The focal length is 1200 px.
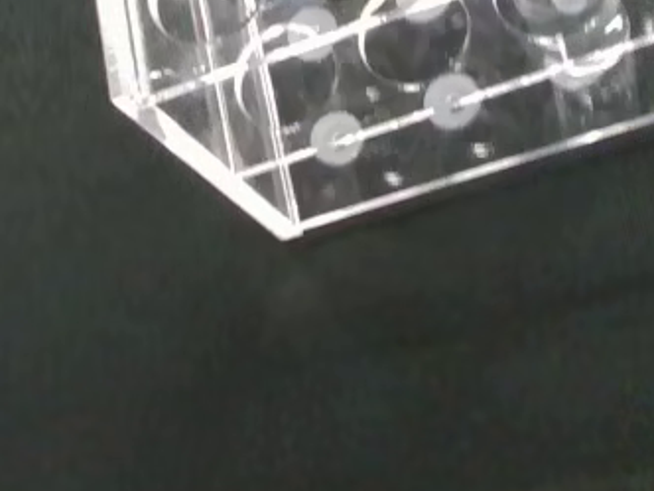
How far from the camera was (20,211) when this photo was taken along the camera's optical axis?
0.266 m

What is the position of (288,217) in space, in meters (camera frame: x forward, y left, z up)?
(0.246, 0.008, 0.006)

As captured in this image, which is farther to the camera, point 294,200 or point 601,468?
point 294,200

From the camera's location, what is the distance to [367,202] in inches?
9.51

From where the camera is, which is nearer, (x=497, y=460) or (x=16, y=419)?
(x=497, y=460)

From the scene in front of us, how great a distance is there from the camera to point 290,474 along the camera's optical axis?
0.230 m

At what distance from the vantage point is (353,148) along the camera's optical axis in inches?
9.67

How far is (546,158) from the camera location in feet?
0.765

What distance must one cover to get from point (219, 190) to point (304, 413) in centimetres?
5.2

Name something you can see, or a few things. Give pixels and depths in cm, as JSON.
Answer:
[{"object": "rack", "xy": [436, 121], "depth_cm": 24.2}]

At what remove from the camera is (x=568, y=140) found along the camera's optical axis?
23.3 cm

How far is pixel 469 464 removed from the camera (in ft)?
0.725

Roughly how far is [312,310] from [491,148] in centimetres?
4.7

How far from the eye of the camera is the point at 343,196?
0.243 metres

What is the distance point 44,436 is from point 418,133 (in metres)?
0.100

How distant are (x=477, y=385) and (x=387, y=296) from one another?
0.97 inches

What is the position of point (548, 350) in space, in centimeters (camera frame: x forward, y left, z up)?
(22.3, -4.0, -1.9)
